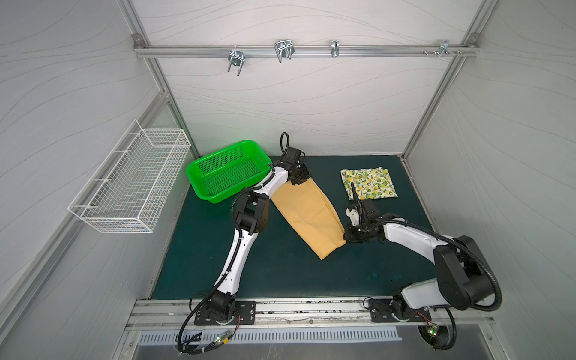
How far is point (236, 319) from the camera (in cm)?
73.1
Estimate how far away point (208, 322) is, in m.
0.730
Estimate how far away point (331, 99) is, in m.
1.002
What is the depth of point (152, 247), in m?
0.869
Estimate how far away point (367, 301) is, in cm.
78.2
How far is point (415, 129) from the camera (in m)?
1.144
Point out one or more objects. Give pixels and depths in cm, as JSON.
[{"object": "white vent strip", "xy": [341, 334], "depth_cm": 71.7}, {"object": "white wire basket", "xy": [144, 169], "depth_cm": 75.6}]
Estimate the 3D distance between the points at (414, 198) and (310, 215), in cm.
53.0
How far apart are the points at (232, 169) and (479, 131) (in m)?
1.083
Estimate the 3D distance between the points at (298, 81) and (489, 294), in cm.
89.1
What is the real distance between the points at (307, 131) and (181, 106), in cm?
61.6
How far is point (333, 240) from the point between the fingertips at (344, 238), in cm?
4.9
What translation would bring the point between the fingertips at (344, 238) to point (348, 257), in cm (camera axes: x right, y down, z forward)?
0.9, 7.1, -2.5
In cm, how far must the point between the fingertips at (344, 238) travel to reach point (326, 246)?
8.8
